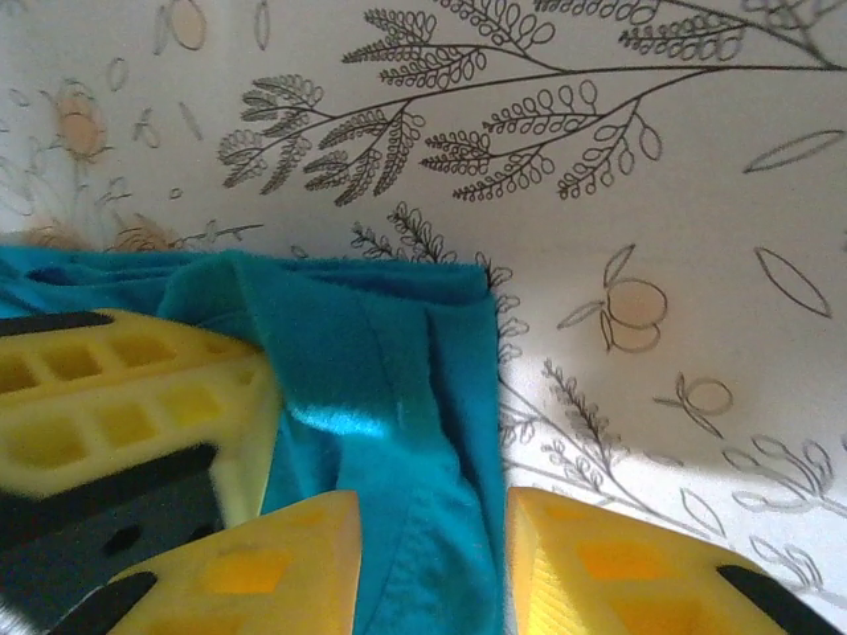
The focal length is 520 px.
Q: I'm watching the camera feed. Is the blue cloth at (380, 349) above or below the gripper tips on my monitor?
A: above
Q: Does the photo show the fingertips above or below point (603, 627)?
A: above
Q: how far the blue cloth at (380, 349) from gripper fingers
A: 1.3 in
